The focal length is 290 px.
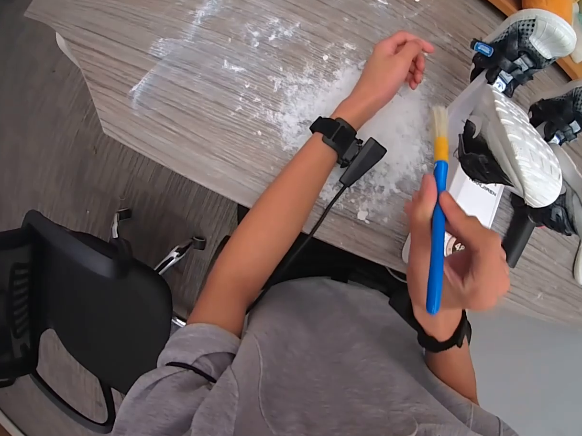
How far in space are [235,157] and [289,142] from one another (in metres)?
0.076

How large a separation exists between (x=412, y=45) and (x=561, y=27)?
0.199m

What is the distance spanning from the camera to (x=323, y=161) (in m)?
0.337

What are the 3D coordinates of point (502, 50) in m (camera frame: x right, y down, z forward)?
(0.237, -0.198, 0.235)

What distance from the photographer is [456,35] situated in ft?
1.275

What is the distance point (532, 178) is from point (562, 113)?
0.774 ft

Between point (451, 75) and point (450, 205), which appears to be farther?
point (451, 75)

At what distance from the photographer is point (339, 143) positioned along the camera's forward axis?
1.083ft

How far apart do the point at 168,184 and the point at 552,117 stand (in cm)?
124.9

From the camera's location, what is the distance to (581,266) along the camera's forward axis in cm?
42.0

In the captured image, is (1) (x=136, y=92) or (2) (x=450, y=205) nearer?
(2) (x=450, y=205)

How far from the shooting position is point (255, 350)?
0.857 ft

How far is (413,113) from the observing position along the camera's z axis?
1.297 feet

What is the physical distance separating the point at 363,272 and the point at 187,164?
0.394 m

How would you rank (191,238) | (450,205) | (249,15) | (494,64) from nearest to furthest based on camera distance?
(450,205)
(494,64)
(249,15)
(191,238)

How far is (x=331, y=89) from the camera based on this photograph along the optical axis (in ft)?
1.268

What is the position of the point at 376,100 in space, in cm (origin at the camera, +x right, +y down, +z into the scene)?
(9.6, -13.9, 31.6)

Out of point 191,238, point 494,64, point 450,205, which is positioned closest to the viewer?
point 450,205

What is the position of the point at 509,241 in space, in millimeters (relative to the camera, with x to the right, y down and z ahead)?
(376, 49, 409)

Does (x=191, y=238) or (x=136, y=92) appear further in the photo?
(x=191, y=238)

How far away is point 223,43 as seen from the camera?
14.66 inches

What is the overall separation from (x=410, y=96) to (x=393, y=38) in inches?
3.95

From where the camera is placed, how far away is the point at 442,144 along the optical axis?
0.205 metres
